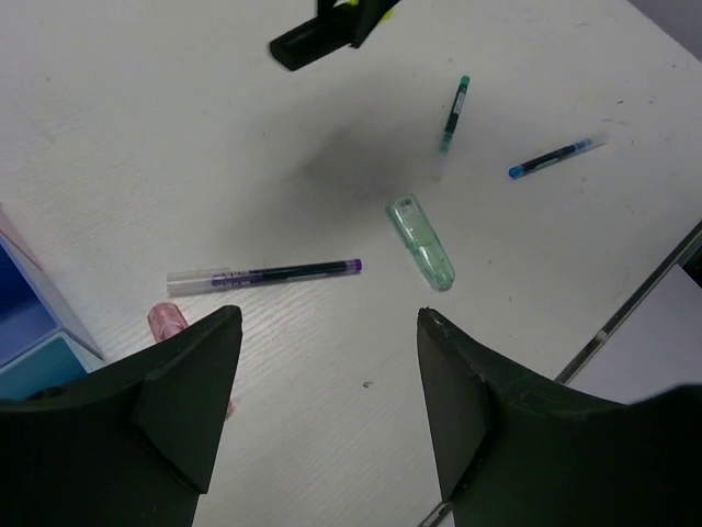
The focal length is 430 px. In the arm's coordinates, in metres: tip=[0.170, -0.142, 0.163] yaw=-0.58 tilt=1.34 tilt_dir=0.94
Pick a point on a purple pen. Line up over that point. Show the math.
Purple pen: at (181, 284)
Spot straight below the gripper: (282, 393)
Error right in the picture ≈ -0.076 m
Error up in the picture ≈ 0.071 m
Picture right, in the arm's axes = (cos(yaw), sin(yaw)) = (cos(-0.58), sin(-0.58)) = (0.836, -0.548)
Picture up, in the arm's axes = (-sin(yaw), cos(yaw)) = (0.548, 0.836)
Move = error right × picture right + error up × picture up = -0.076 × (0.836, -0.548) + 0.071 × (0.548, 0.836) = (-0.025, 0.101) m
Target = tip + move = (0.170, -0.142) + (-0.025, 0.101) = (0.145, -0.041) m
Length of the move = √((-0.025)² + 0.101²) = 0.104 m
Lined up already (within 0.02 m)? 0.104 ≥ 0.02, so no
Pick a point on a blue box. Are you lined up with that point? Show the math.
Blue box: at (35, 313)
Spot straight below the gripper: (282, 393)
Error right in the picture ≈ -0.161 m
Error up in the picture ≈ 0.042 m
Picture right, in the arm's axes = (cos(yaw), sin(yaw)) = (cos(-0.58), sin(-0.58)) = (0.836, -0.548)
Picture up, in the arm's axes = (-sin(yaw), cos(yaw)) = (0.548, 0.836)
Move = error right × picture right + error up × picture up = -0.161 × (0.836, -0.548) + 0.042 × (0.548, 0.836) = (-0.112, 0.123) m
Target = tip + move = (0.170, -0.142) + (-0.112, 0.123) = (0.058, -0.019) m
Length of the move = √((-0.112)² + 0.123²) = 0.166 m
Lined up (within 0.02 m)? 0.166 ≥ 0.02, so no
